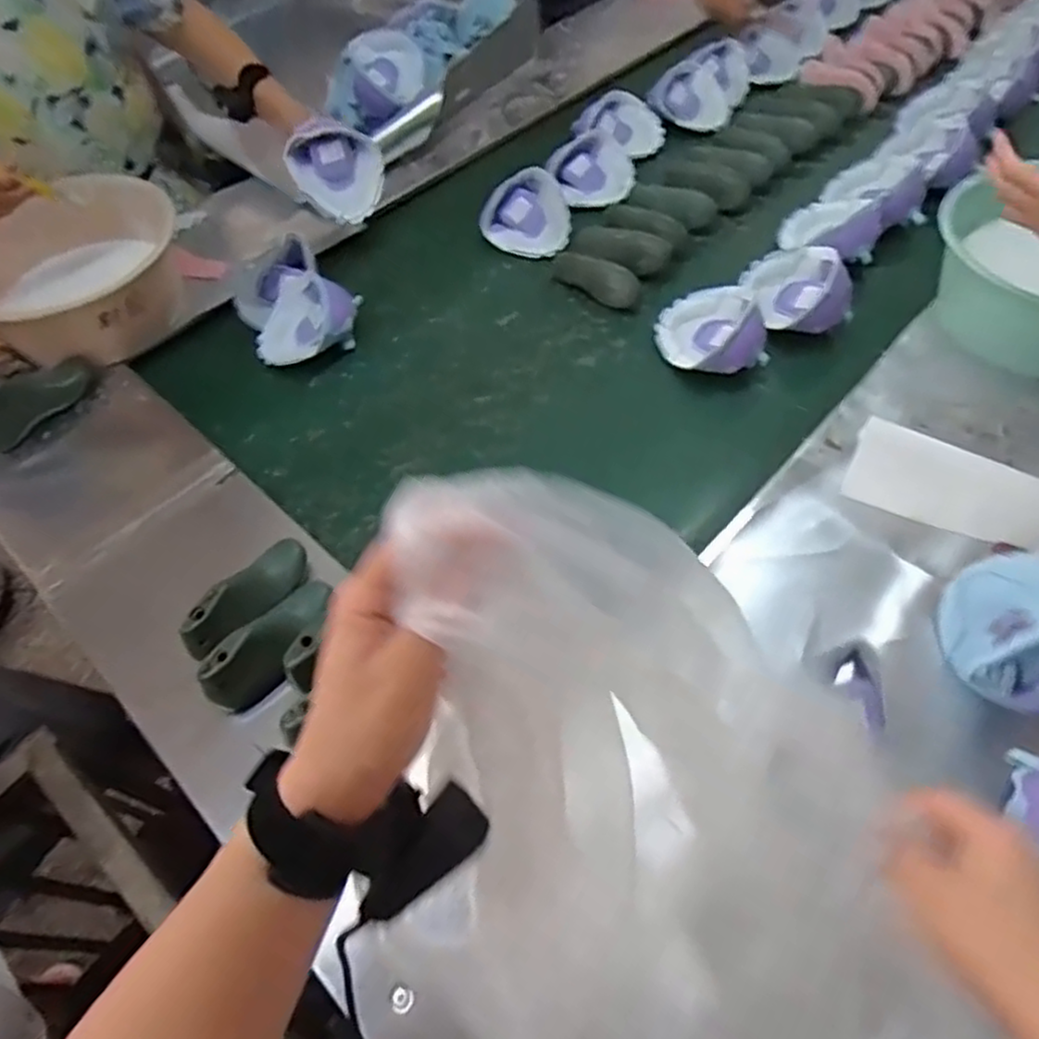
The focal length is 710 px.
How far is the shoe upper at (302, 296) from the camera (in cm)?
98.4
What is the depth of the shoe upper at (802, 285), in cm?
95.0
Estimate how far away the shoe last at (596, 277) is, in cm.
101.8
